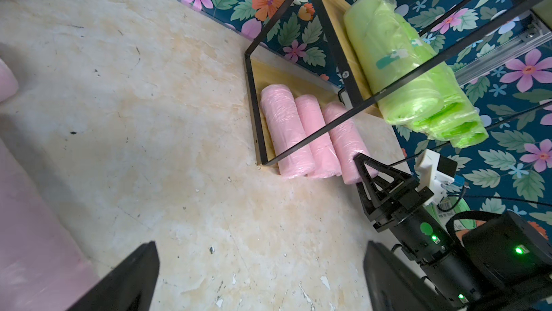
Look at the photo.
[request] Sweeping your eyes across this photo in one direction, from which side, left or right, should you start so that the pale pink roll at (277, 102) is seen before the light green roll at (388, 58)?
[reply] left
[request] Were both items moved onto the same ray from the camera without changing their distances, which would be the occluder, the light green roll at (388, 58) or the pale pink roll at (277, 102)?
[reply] the light green roll
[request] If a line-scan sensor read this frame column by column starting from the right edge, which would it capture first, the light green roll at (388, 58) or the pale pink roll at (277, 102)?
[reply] the light green roll
